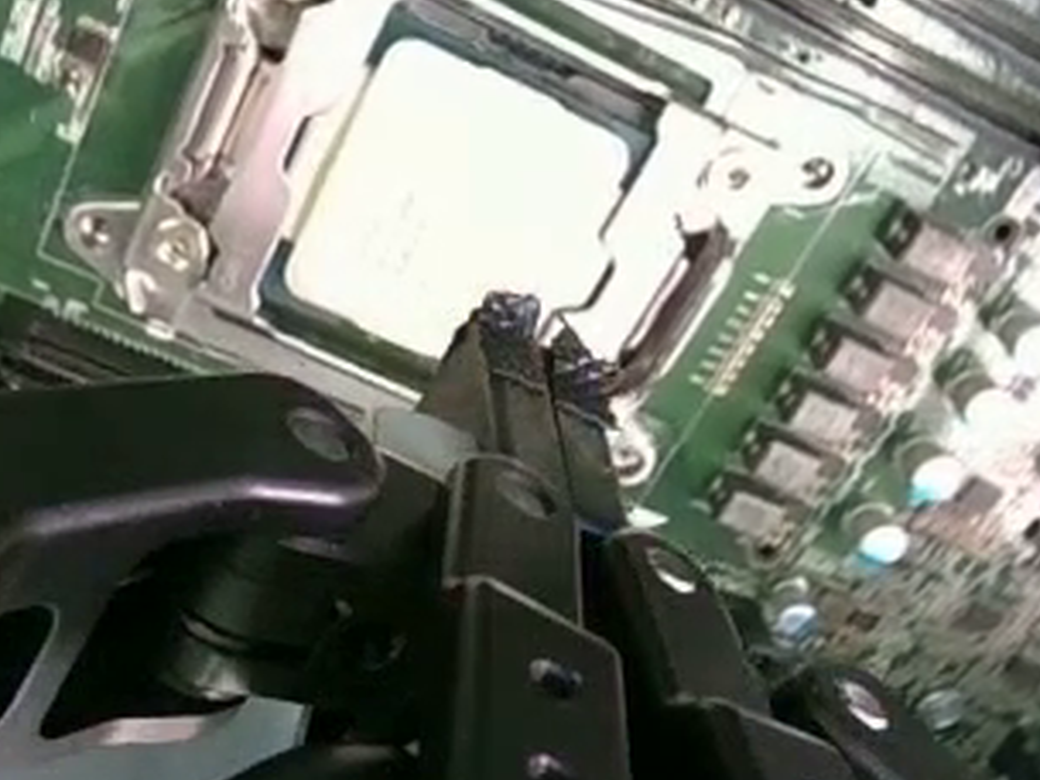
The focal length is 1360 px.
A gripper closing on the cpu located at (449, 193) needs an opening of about 1.7 in.
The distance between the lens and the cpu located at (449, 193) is 7.7 in.
